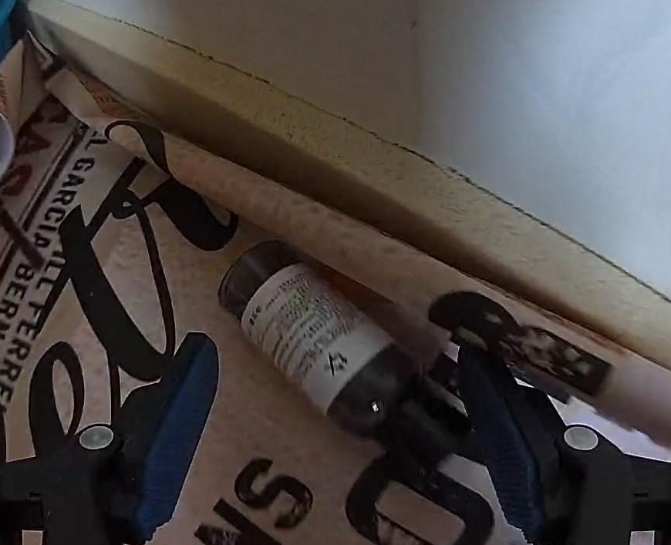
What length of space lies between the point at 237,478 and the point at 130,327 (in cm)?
6.1

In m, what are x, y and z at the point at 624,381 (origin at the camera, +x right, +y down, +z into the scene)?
(0.065, 0.026, 0.092)

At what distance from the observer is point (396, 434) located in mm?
116

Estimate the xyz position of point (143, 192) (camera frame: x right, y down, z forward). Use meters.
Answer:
(-0.072, -0.029, 0.165)

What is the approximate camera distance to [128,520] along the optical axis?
0.06 meters

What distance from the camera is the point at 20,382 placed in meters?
0.14

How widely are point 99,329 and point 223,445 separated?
0.06m

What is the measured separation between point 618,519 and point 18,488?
0.10 meters

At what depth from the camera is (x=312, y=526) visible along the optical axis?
0.11 metres

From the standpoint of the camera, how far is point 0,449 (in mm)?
127

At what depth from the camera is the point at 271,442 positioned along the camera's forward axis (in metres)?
0.12

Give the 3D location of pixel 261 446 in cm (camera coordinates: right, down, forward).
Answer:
(-2.0, 4.7, 12.1)

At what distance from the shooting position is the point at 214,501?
114 millimetres

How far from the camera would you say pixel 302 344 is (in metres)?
0.12

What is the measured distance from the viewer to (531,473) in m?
0.07

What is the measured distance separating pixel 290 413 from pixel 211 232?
66mm

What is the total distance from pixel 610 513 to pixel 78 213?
19.0cm

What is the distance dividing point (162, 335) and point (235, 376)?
2.9 centimetres
